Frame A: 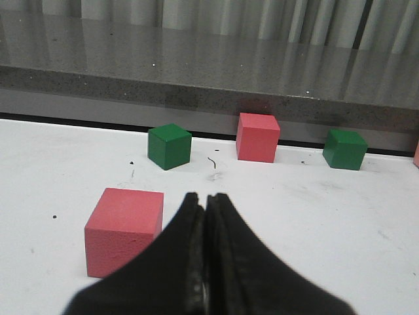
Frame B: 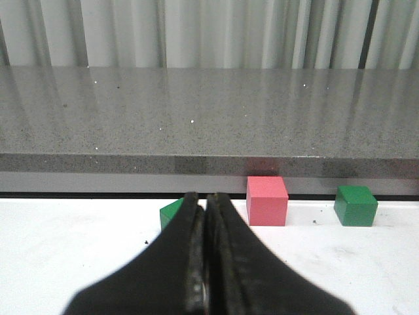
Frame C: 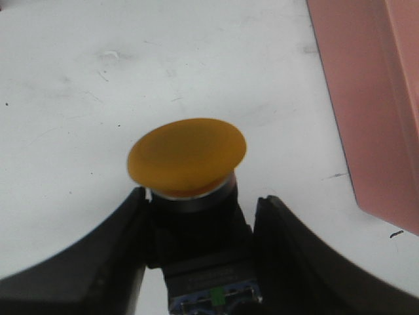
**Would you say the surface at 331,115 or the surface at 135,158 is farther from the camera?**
surface at 331,115

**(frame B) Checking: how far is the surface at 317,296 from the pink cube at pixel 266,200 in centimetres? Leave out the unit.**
45.9

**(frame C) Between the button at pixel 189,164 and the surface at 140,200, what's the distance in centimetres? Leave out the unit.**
2.3

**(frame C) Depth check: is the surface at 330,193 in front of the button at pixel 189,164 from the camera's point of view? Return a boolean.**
false

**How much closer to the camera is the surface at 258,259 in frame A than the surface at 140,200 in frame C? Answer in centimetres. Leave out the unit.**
3.5

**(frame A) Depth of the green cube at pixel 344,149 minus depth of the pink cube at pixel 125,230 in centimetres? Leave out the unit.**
24.4

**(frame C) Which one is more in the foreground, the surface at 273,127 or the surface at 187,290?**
surface at 187,290

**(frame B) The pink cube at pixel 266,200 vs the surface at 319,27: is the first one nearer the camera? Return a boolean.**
true

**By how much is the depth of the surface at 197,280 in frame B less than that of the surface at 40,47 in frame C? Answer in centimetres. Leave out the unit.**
19.4

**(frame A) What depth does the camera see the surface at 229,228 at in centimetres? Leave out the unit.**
9.3

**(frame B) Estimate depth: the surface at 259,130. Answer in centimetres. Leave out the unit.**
65.2

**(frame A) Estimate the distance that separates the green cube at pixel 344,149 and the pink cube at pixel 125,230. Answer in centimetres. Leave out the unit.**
38.2

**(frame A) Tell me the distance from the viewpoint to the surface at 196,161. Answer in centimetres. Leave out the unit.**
50.7

